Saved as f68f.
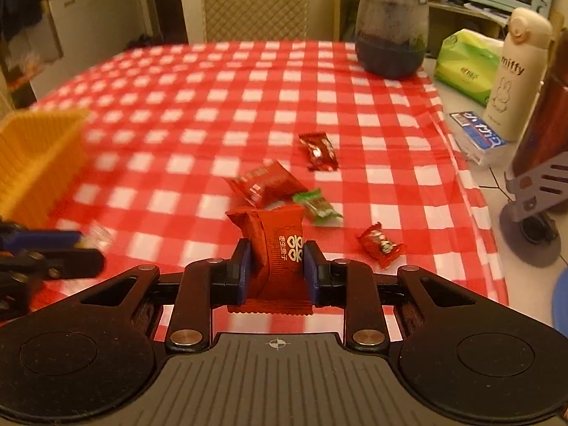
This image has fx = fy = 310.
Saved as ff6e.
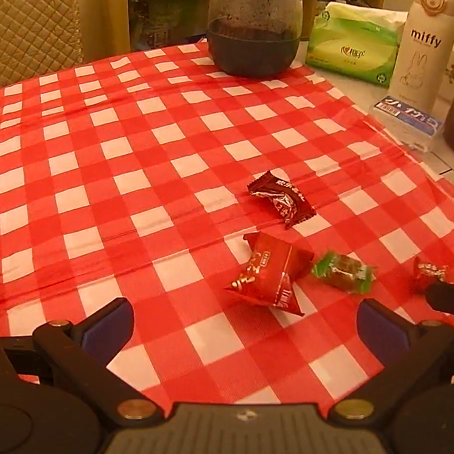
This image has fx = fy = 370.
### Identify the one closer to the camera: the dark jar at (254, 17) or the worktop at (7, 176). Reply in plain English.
Of the dark jar at (254, 17) and the worktop at (7, 176), the one in front from the camera's view is the worktop.

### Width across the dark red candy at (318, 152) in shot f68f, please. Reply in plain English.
The real-world width of the dark red candy at (318, 152) in shot f68f is close to 0.031 metres.

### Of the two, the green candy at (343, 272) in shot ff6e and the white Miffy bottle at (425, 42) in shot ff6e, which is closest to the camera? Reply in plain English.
Measured from the camera, the closer of the green candy at (343, 272) in shot ff6e and the white Miffy bottle at (425, 42) in shot ff6e is the green candy.

